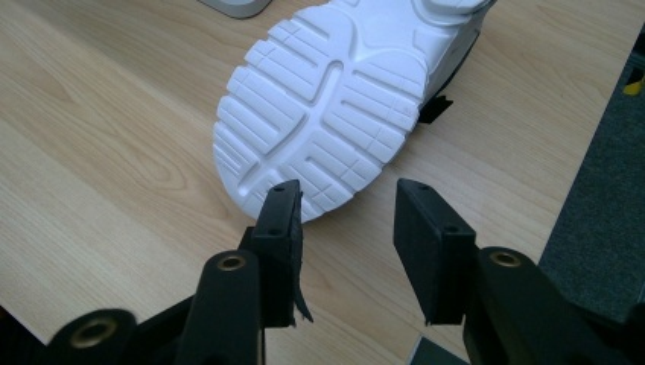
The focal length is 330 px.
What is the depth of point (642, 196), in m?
0.93
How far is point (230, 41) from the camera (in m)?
0.27
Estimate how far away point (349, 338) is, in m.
0.19
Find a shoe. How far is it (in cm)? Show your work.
Location: (335, 85)
Opposite edges: (268, 34), (407, 133)
Apparent size = sqrt((407 - 268)**2 + (133 - 34)**2) = 171 px
Real size ~ 9.1 cm
Distance = focal length * real size / apparent size = 330 * 9.1 / 171 = 17.6 cm
